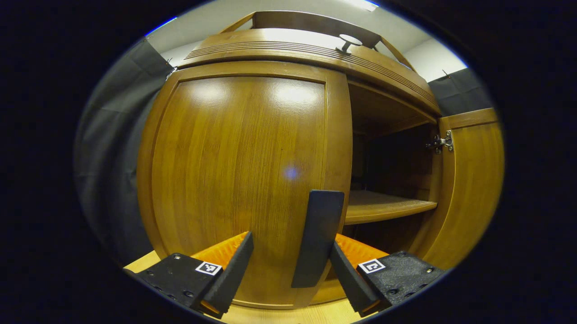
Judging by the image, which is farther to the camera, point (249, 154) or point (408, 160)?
point (408, 160)

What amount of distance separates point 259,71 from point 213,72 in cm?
6.4

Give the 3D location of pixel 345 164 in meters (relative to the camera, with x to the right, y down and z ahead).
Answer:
(0.064, 0.000, 0.150)

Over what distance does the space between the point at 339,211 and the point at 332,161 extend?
61mm

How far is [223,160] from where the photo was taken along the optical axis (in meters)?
0.138

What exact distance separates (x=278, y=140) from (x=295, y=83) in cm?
8.7

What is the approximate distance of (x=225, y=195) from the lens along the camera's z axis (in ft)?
0.449

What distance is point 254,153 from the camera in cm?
14.2

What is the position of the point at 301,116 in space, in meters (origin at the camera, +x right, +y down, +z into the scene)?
(0.016, -0.060, 0.149)

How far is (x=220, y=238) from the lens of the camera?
0.134 meters

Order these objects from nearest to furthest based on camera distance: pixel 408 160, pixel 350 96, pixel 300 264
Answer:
pixel 300 264, pixel 350 96, pixel 408 160

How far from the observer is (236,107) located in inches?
5.53

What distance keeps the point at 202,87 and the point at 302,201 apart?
0.197m

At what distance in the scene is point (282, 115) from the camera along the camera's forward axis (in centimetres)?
14.7

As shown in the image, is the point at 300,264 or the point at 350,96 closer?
the point at 300,264

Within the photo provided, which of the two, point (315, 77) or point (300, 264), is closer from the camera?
point (300, 264)

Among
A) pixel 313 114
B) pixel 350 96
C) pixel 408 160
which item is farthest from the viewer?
pixel 408 160

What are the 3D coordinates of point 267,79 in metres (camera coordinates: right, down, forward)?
(-0.024, -0.116, 0.145)

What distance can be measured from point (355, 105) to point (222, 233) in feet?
1.076

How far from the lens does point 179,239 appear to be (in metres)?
0.126

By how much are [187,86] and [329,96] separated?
0.188 m

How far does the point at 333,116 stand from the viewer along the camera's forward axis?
0.498 ft

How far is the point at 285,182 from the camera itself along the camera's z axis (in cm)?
14.4
